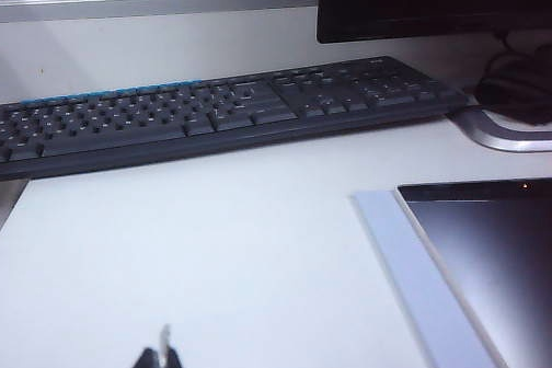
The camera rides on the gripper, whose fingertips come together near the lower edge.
[INFO] distance, fingertips to the keyboard located at (202,116): 32 cm
